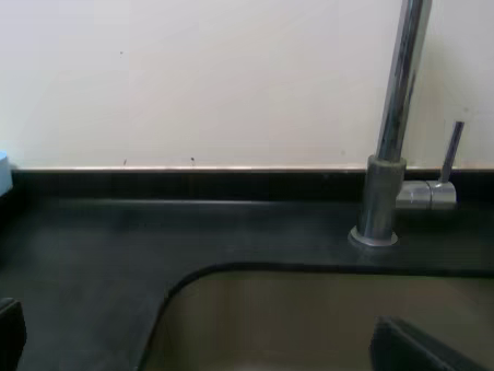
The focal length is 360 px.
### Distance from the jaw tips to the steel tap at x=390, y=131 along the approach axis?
10.6 in

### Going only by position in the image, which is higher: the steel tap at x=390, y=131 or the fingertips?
the steel tap at x=390, y=131

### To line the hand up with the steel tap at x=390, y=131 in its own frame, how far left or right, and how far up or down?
7.2 in right; 1.1 in down

